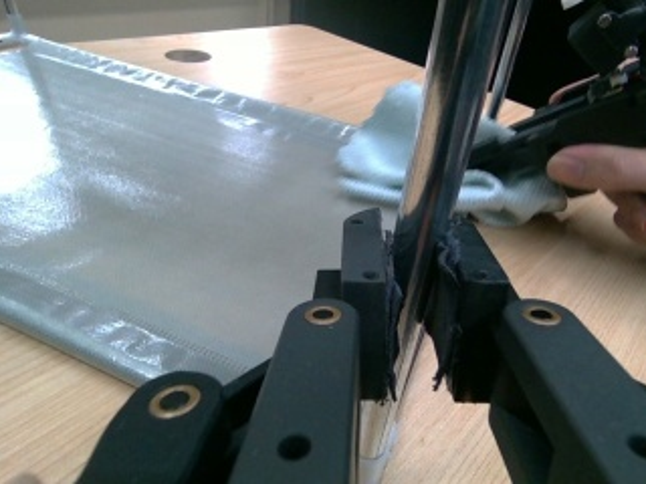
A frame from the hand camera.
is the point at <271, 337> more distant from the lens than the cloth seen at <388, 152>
nope
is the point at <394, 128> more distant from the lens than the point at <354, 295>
yep
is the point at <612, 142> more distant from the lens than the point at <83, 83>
nope
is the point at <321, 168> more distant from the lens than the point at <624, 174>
yep
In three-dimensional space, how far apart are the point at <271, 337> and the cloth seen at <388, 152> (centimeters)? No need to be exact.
16cm
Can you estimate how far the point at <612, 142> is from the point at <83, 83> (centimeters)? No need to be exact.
42cm
